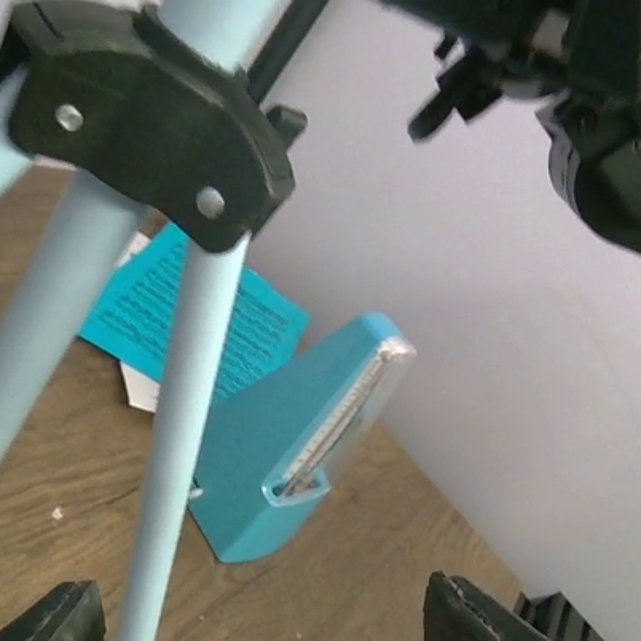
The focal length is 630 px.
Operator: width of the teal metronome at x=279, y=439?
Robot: 9.6 cm
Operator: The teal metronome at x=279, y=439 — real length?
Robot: 20.7 cm
